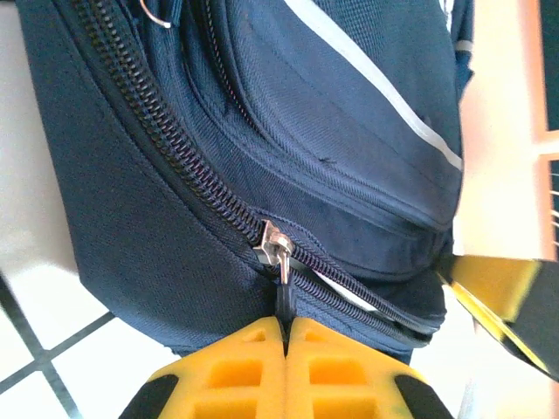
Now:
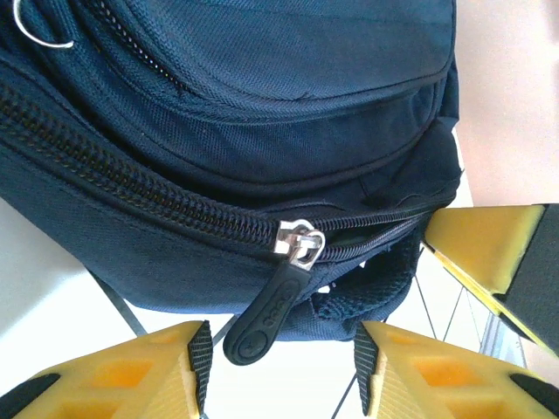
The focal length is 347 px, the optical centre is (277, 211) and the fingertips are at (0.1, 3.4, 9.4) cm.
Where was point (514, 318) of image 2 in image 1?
[519, 341]
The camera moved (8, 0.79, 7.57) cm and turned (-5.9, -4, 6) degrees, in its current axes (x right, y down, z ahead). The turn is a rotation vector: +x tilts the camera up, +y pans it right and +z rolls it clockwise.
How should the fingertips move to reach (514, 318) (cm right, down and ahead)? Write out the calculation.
Same point in image 1: (519, 341)
Lens distortion: too large to triangulate
Estimated depth ≈ 11.8 cm
Right of the camera ≈ 8.2 cm
Down from the camera ≈ 3.7 cm
From the fingertips = (right, down, depth) - fingertips = (8.2, 3.7, 11.8) - (0.1, 3.4, 9.4) = (8.1, 0.3, 2.4) cm
Between the fingers? no
